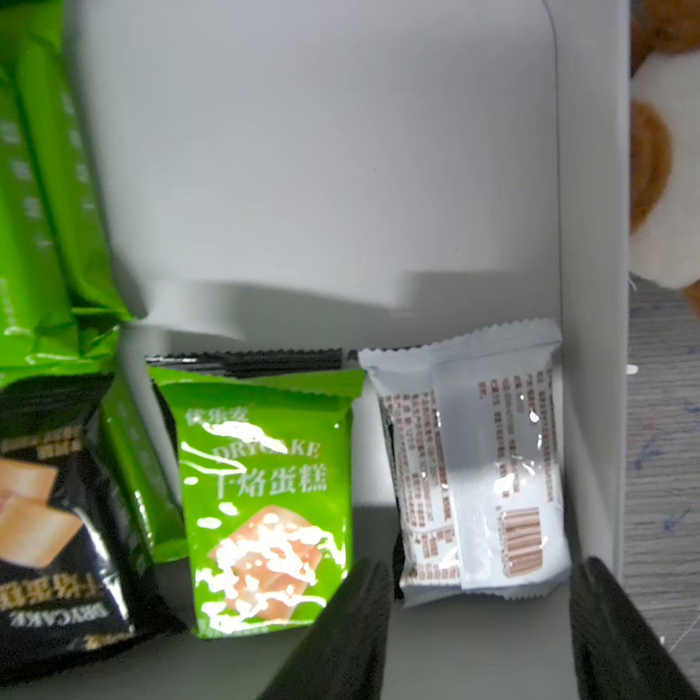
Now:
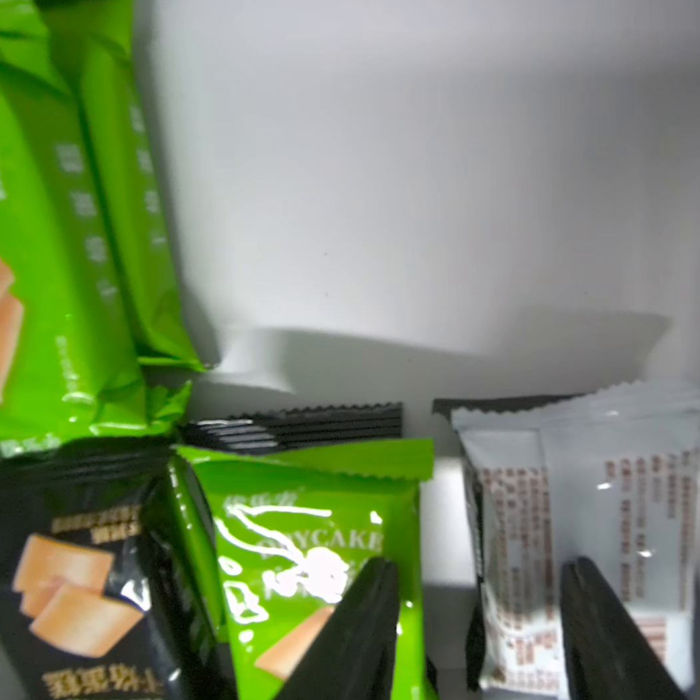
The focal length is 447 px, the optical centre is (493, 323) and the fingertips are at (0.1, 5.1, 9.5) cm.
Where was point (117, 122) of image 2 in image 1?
[50, 105]
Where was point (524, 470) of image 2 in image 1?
[418, 394]
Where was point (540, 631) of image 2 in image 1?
[440, 527]
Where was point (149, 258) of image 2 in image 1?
[80, 220]
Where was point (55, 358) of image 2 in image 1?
out of view
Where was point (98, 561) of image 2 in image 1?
[43, 474]
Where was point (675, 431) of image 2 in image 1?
[534, 358]
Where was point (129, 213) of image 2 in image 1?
[61, 181]
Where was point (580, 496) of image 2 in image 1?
[462, 411]
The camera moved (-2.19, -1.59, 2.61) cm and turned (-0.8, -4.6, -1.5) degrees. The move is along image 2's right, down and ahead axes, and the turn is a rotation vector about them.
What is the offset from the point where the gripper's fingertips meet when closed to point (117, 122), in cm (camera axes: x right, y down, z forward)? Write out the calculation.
Same point in image 1: (50, 105)
Lens distortion: small, but non-square pixels can throw off triangulation
Depth by eye ≈ 8.7 cm
Right of the camera ≈ -7.3 cm
Down from the camera ≈ -3.6 cm
Offset = (right, down, depth) - fingertips = (-7.3, -3.6, 8.7) - (0.1, 5.1, 9.5) = (-7.4, -8.7, -0.8) cm
If I closed now, would that point be between the fingertips? no
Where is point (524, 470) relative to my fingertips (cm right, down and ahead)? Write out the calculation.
Same point in image 1: (418, 394)
Lens distortion: small
Without the rotation = (418, 394) rotated by (0.8, 4.6, 1.5) degrees = (453, 385)
Parallax in y = 385 - 470 = -85 px
Pixels from centre = 385 - 323 = 62 px
Depth = (focal length * move down - pixels from centre * move ahead) / parallax = (447 * (-1.59) - 62 * 2.61) / (-85) = (-710.73 - 161.82) / (-85) = -872.55 / (-85) = 10.3 cm
Right of the camera ≈ 0.7 cm
Down from the camera ≈ 3.2 cm
Offset = (right, down, depth) - fingertips = (0.7, 3.2, 10.3) - (0.1, 5.1, 9.5) = (0.6, -1.9, 0.8) cm
If I closed now, would that point be between the fingertips? no
